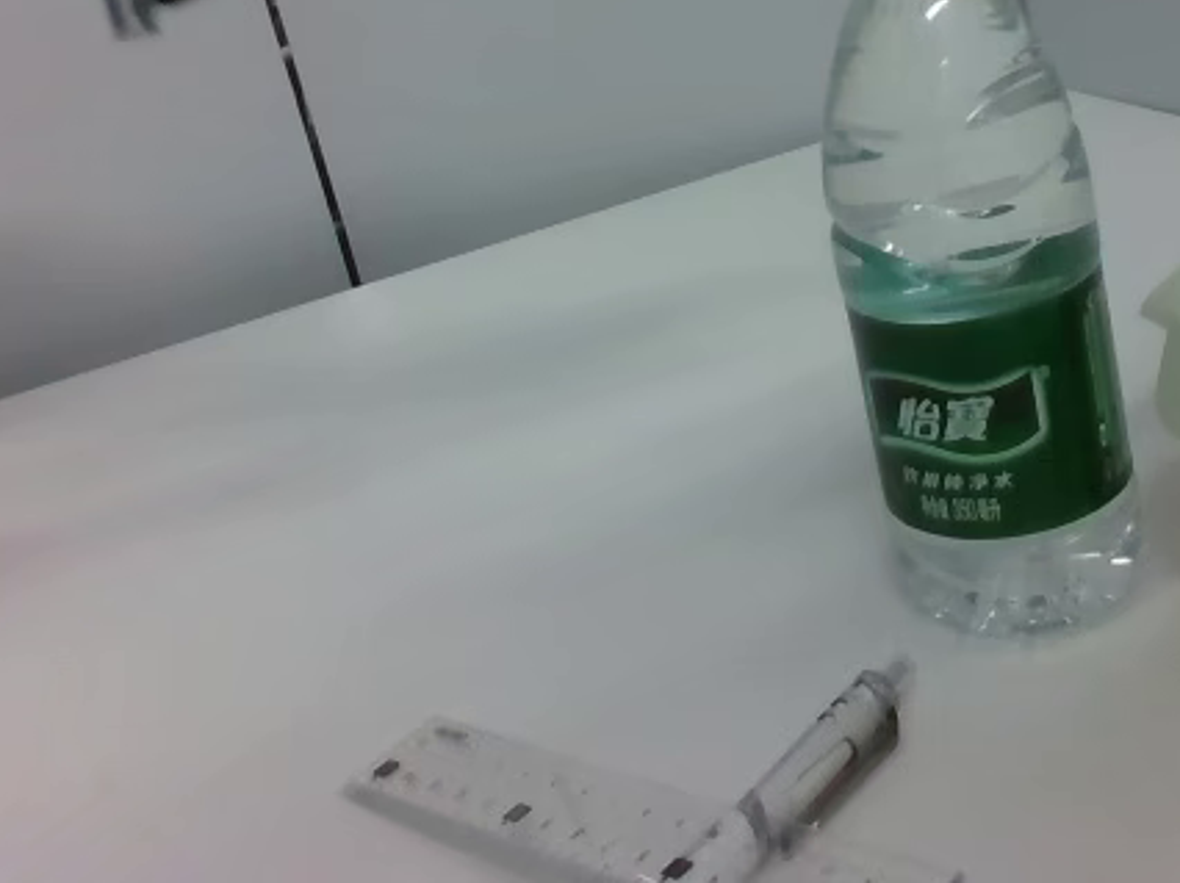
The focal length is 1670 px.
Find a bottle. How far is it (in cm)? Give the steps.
Position in the image: (957, 164)
Endpoints: (838, 261), (1095, 223)
Apparent span = √((1095 - 838)² + (261 - 223)²) = 260 px
Physical span ≈ 5.7 cm
Distance = focal length · physical span / apparent span = 1670 · 5.7 / 260 = 36.6 cm
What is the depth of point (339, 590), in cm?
47.8
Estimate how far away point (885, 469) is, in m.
0.391
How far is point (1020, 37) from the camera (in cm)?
36.6
